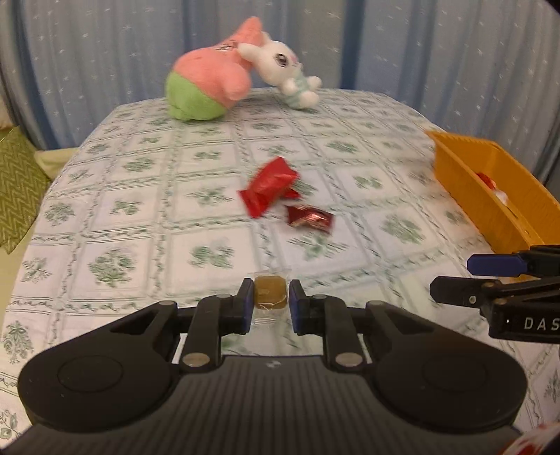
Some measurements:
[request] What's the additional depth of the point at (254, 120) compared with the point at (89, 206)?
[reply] ~18.1 centimeters
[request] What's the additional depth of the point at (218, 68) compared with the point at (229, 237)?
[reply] ~13.0 centimeters
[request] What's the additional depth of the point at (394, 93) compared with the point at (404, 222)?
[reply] ~46.7 centimeters
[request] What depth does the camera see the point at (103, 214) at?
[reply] ~25.9 centimeters
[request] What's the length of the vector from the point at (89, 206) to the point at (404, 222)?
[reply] ~37.7 centimeters
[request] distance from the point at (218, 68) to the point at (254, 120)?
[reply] ~11.8 centimeters
